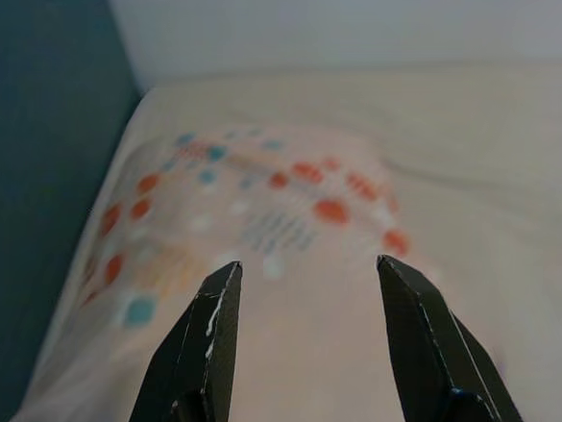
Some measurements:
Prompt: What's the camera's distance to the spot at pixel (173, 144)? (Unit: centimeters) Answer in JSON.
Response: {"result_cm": 48.8}

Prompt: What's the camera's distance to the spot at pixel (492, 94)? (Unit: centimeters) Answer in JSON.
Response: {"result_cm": 82.3}

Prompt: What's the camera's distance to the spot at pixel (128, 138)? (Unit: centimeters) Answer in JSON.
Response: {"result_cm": 72.0}

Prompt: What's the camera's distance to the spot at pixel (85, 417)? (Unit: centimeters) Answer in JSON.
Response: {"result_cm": 21.8}

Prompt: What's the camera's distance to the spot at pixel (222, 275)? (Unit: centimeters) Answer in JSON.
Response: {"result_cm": 10.6}

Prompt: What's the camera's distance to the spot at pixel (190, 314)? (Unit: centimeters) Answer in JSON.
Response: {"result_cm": 8.7}

